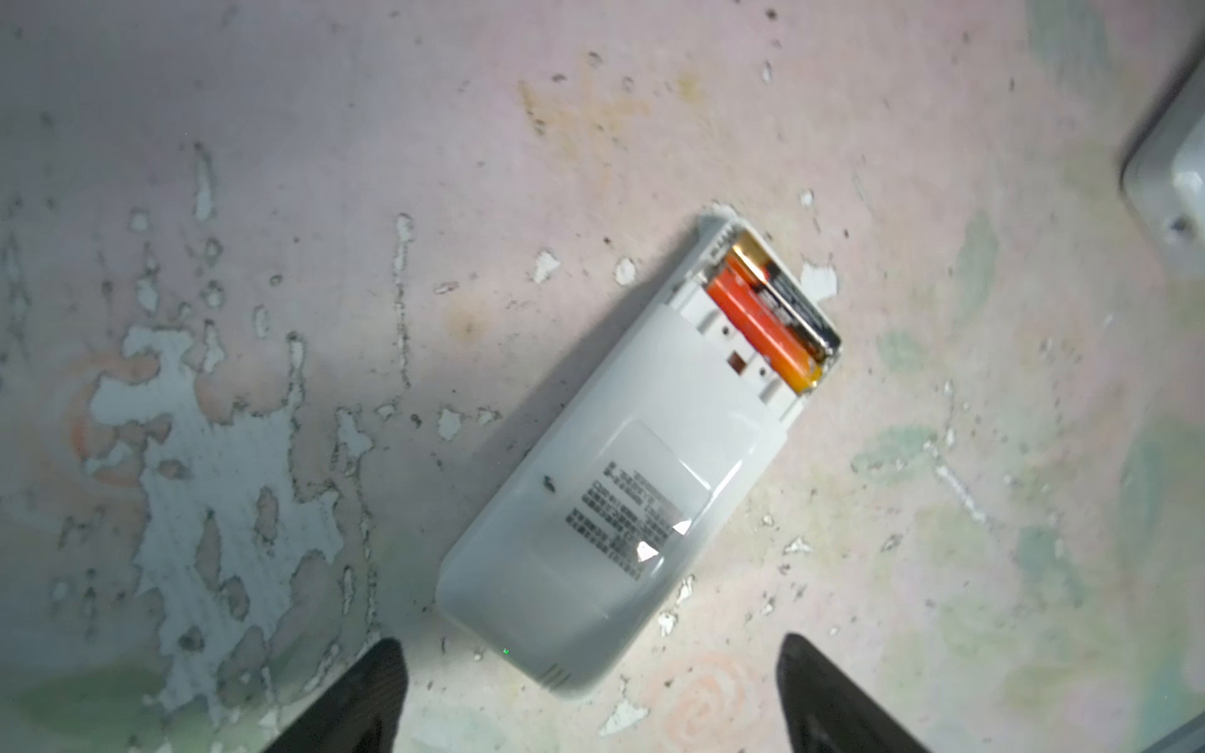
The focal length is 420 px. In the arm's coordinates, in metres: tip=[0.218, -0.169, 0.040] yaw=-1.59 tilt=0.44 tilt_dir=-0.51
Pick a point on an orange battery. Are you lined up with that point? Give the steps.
Orange battery: pixel (730, 291)
Going straight down, the gripper lands at: (568, 616)
Gap right in the picture ≈ 0.045 m
Gap up in the picture ≈ 0.080 m
Picture right, in the arm's axes = (cos(yaw), sin(yaw)) = (cos(-1.59), sin(-1.59)) = (-0.019, -1.000)
Picture up, in the arm's axes = (-sin(yaw), cos(yaw)) = (1.000, -0.019)
Move = gap right × picture right + gap up × picture up = 0.045 × (-0.019, -1.000) + 0.080 × (1.000, -0.019) = (0.079, -0.047) m
Target = tip + move = (0.218, -0.169) + (0.079, -0.047) = (0.297, -0.216) m
Length of the move = √(0.079² + (-0.047)²) = 0.092 m
Lined up (within 0.02 m)? 0.092 ≥ 0.02, so no
